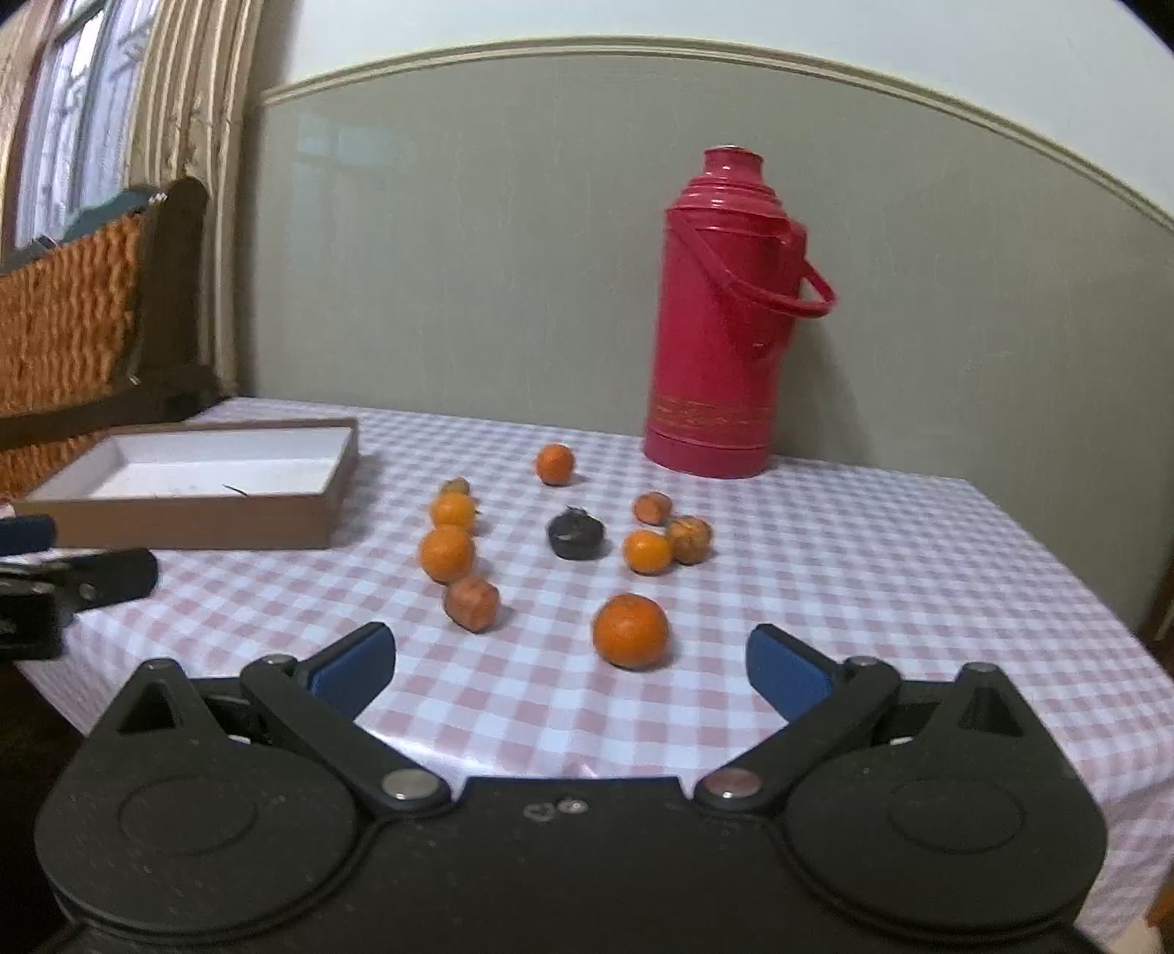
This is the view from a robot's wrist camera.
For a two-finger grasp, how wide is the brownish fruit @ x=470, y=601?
3.2 centimeters
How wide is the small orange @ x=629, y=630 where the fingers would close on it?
4.0 centimeters
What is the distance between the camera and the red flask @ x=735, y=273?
49.8 centimeters
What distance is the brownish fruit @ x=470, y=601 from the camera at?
29.5 centimeters
